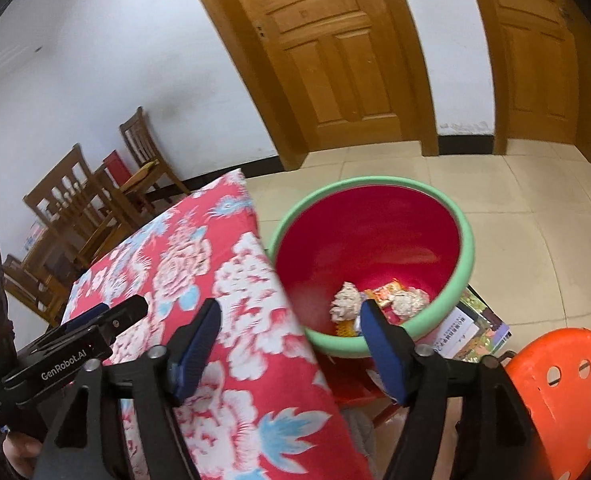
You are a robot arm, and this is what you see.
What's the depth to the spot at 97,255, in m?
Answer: 0.992 m.
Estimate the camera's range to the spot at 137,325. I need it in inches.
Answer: 10.7 in.
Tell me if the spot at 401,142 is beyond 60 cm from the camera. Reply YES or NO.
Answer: YES.
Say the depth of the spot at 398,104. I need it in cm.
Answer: 119.7 cm.
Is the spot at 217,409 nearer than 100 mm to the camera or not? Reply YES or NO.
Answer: NO.
